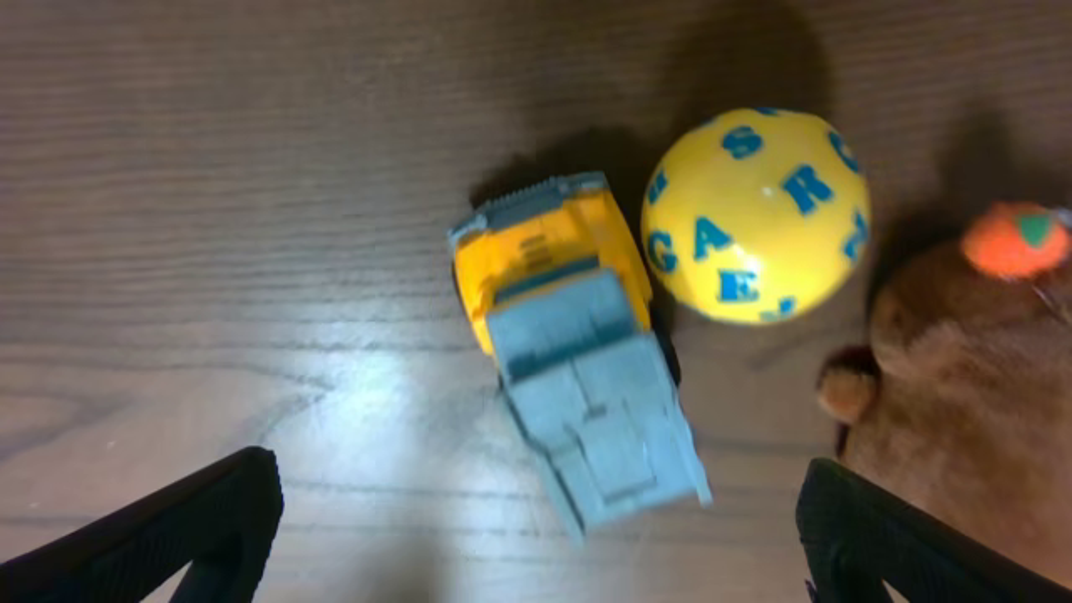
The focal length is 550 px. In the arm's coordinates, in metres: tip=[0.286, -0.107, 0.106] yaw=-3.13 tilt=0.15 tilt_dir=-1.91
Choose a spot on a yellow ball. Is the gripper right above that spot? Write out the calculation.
Yellow ball: pixel (757, 208)
Spot straight below the gripper: (522, 380)
Error right in the picture ≈ 0.062 m
Error up in the picture ≈ 0.043 m
Picture right, in the arm's axes = (cos(yaw), sin(yaw)) = (cos(-3.13), sin(-3.13)) = (-1.000, -0.012)
Picture up, in the arm's axes = (-sin(yaw), cos(yaw)) = (0.012, -1.000)
Move = error right × picture right + error up × picture up = 0.062 × (-1.000, -0.012) + 0.043 × (0.012, -1.000) = (-0.061, -0.044) m
New position = tip + move = (0.286, -0.107) + (-0.061, -0.044) = (0.225, -0.151) m
Length of the move = √((-0.061)² + (-0.044)²) = 0.075 m
Lined up (within 0.02 m)? 0.075 ≥ 0.02, so no
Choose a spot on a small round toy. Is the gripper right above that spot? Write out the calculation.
Small round toy: pixel (1014, 243)
Spot straight below the gripper: (522, 380)
Error right in the picture ≈ 0.148 m
Error up in the picture ≈ 0.030 m
Picture right, in the arm's axes = (cos(yaw), sin(yaw)) = (cos(-3.13), sin(-3.13)) = (-1.000, -0.012)
Picture up, in the arm's axes = (-sin(yaw), cos(yaw)) = (0.012, -1.000)
Move = error right × picture right + error up × picture up = 0.148 × (-1.000, -0.012) + 0.030 × (0.012, -1.000) = (-0.148, -0.032) m
New position = tip + move = (0.286, -0.107) + (-0.148, -0.032) = (0.138, -0.139) m
Length of the move = √((-0.148)² + (-0.032)²) = 0.151 m
Lined up (within 0.02 m)? 0.151 ≥ 0.02, so no
